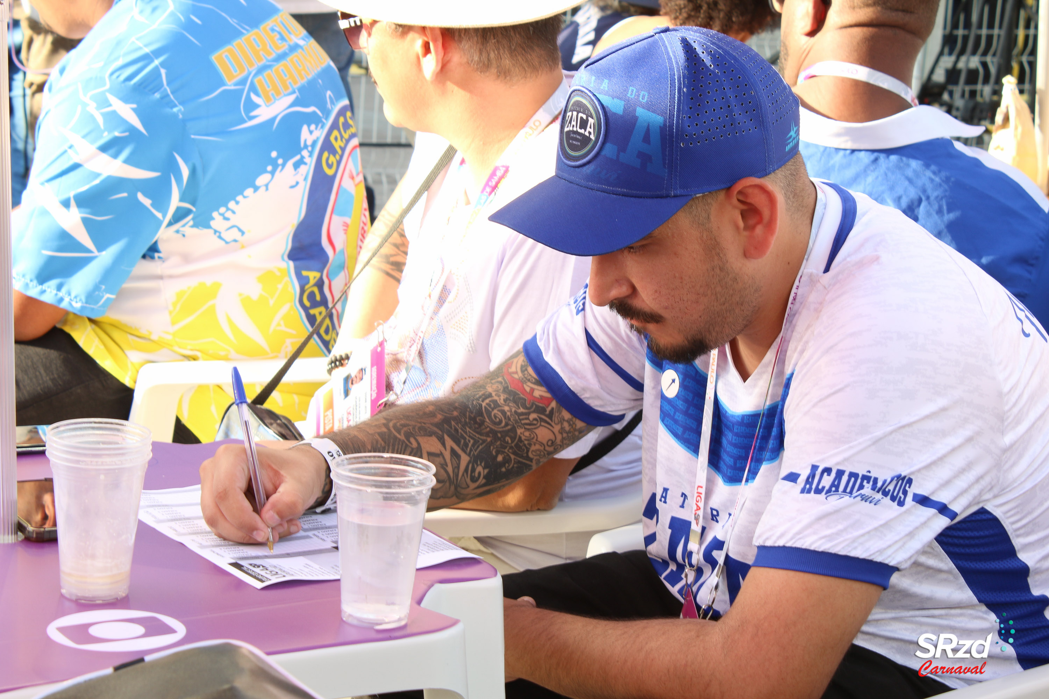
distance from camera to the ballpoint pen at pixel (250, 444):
110.1 centimeters.
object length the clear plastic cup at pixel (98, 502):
11.8 centimeters.
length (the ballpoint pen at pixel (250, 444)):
13.6 centimeters.
